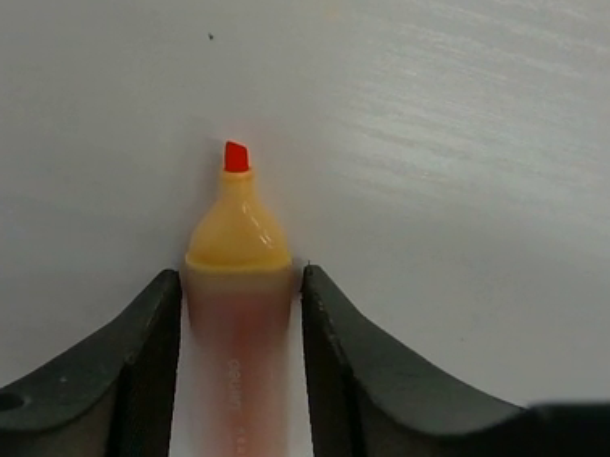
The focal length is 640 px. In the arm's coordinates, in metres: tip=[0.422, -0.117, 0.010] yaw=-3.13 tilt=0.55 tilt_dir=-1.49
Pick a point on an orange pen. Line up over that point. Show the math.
Orange pen: pixel (238, 273)
Spot straight below the gripper: (238, 281)
Offset right in the image: about 0.000 m
Offset up in the image: about 0.005 m
Image right, in the arm's axes = (cos(yaw), sin(yaw)) = (cos(-3.13), sin(-3.13)) = (-1.000, -0.012)
Image up, in the arm's axes = (-sin(yaw), cos(yaw)) = (0.012, -1.000)
Move = offset right * image right + offset up * image up = 0.000 * (-1.000, -0.012) + 0.005 * (0.012, -1.000) = (0.000, -0.005) m
New position = tip + move = (0.422, -0.117) + (0.000, -0.005) = (0.422, -0.122) m
Length of the move = sqrt(0.000^2 + (-0.005)^2) = 0.005 m
Lined up before the move (within 0.02 m)? 0.005 < 0.02, so yes
